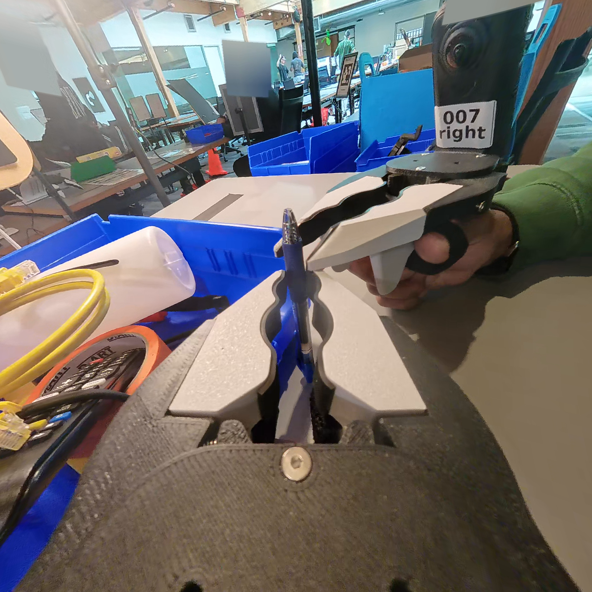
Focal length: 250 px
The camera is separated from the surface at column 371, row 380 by 7 cm.
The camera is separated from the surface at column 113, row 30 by 475 cm.
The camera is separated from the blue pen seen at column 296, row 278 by 14 cm.
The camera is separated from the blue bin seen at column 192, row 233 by 25 cm.
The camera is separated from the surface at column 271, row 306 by 10 cm.
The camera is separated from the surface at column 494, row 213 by 20 cm.
